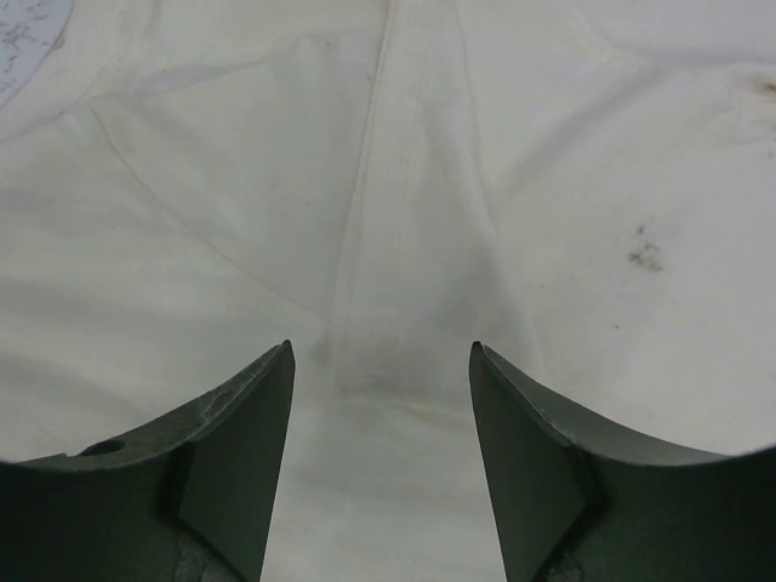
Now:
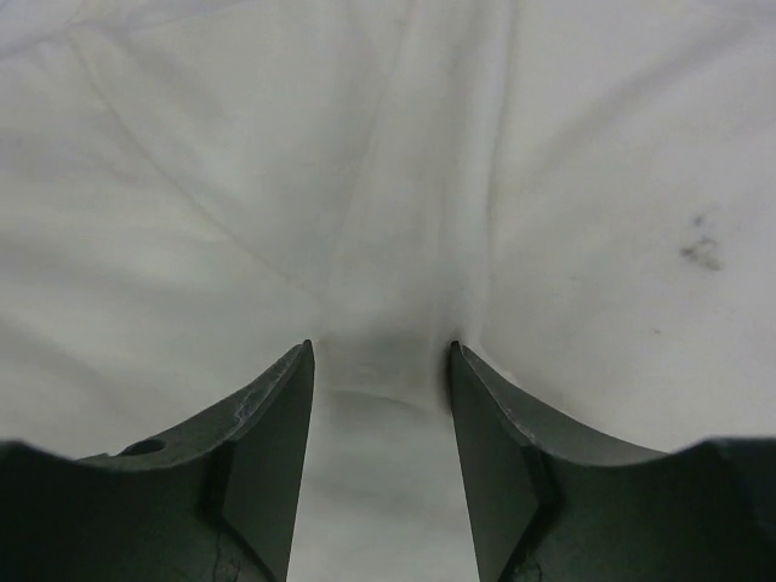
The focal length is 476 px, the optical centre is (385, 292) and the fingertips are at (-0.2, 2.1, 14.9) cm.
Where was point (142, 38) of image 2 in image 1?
[153, 104]
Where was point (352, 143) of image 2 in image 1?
[343, 182]
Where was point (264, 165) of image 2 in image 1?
[269, 206]
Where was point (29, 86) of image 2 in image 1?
[56, 152]
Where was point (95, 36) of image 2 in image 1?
[112, 106]
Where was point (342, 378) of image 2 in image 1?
[351, 386]
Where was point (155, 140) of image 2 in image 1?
[171, 192]
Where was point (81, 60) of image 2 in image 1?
[102, 126]
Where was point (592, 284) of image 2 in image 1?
[558, 289]
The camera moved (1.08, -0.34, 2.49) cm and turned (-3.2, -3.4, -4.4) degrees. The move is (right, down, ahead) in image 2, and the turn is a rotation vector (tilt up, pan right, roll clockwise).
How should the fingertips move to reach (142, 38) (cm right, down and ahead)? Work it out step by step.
Match in image 1: (153, 104)
Lens distortion: small
With the camera's turn undone = (153, 104) rotated by (3.2, 3.4, 4.4) degrees = (198, 62)
Disparity in x = 198 − 142 = 56 px
Pixels from centre = 198 − 385 = -187 px
Depth = (focal length × move right − pixels from centre × move ahead) / disparity = (476 × 1.08 − (-187) × 2.49) / 56 = (514.08 − (-465.63)) / 56 = 979.71 / 56 = 17.5 cm
Right of the camera ≈ -9.1 cm
Down from the camera ≈ -9.5 cm
From the fingertips = (right, down, depth) − fingertips = (-9.1, -9.5, 17.5) − (-0.2, 2.1, 14.9) = (-8.9, -11.6, 2.6) cm
Is that point where the fingertips would close? no
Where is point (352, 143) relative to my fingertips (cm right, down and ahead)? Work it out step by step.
Match in image 1: (343, 182)
Lens distortion: small
With the camera's turn undone = (343, 182) rotated by (3.2, 3.4, 4.4) degrees = (381, 152)
Disparity in x = 381 − 352 = 29 px
Pixels from centre = 381 − 385 = -4 px
Depth = (focal length × move right − pixels from centre × move ahead) / disparity = (476 × 1.08 − (-4) × 2.49) / 29 = (514.08 − (-9.96)) / 29 = 524.04 / 29 = 18.1 cm
Right of the camera = (x − centre x) × depth / focal length = (352 − 385) × 18.1 / 476 = -1.3 cm
Down from the camera = (y − centre y) × depth / focal length = (143 − 292) × 18.1 / 476 = -5.7 cm
From the fingertips = (right, down, depth) − fingertips = (-1.3, -5.7, 18.1) − (-0.2, 2.1, 14.9) = (-1.1, -7.8, 3.2) cm
Is that point where the fingertips would close? no
